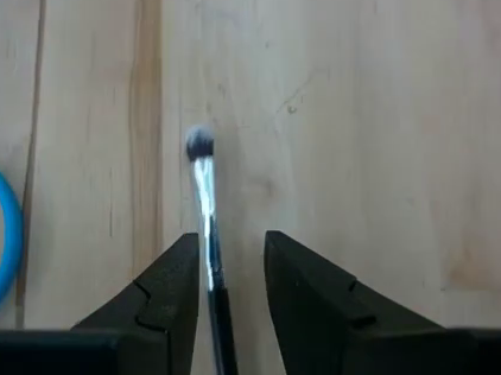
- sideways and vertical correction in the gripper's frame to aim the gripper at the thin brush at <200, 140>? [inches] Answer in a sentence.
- To line the gripper up with the thin brush at <200, 140> in its own frame, it should move 0.4 in to the left and 0.9 in up.
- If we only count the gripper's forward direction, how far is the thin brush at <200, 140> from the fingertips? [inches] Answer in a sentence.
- The remaining forward travel before the fingers are even with the thin brush at <200, 140> is 1.2 in.
